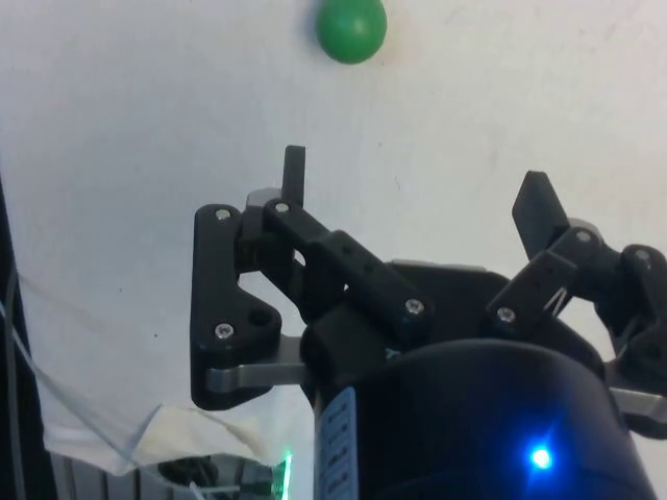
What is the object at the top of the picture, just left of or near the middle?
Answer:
A ball
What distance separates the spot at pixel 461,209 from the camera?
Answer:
48.8 cm
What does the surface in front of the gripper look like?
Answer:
A plain, whitish surface
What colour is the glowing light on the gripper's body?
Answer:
Blue
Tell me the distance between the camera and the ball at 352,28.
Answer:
36.5 cm
